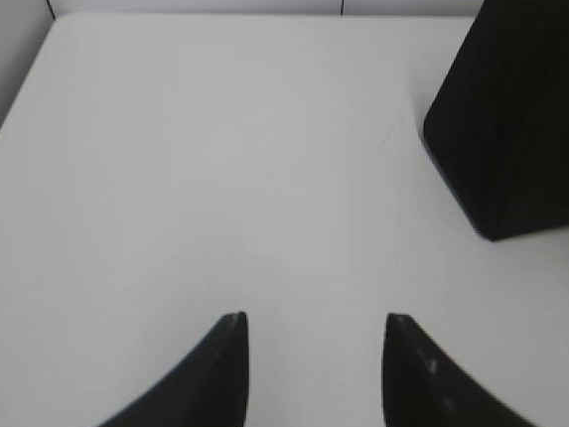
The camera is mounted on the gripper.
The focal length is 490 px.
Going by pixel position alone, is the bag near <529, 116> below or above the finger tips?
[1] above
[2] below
1
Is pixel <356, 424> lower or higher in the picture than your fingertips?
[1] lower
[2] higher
1
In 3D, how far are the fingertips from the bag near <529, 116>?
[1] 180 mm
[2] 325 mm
2
